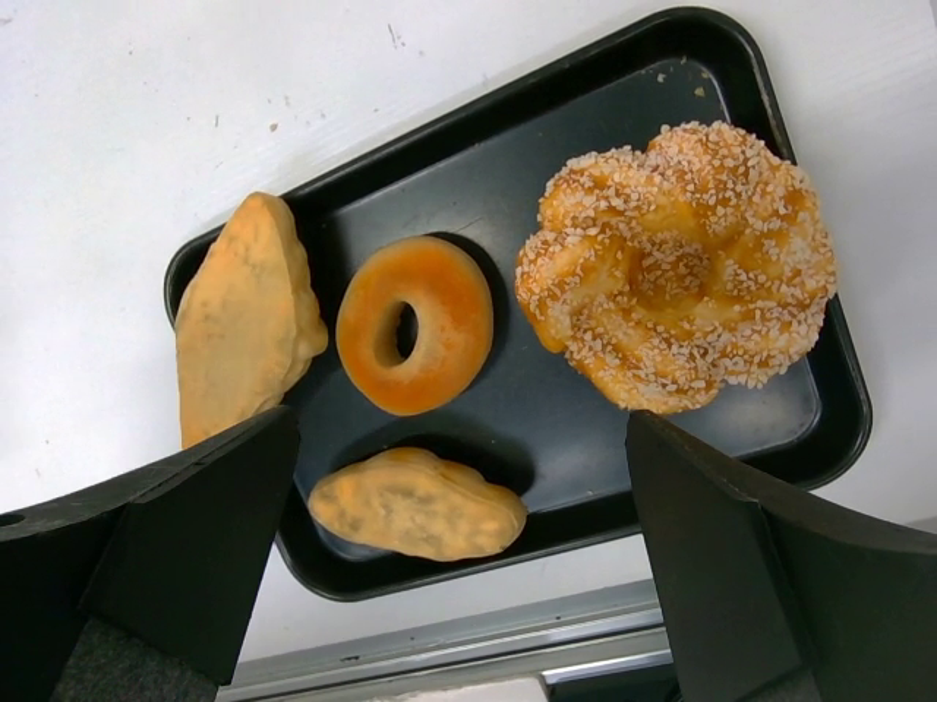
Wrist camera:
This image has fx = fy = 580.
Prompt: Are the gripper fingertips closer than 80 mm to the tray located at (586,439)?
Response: No.

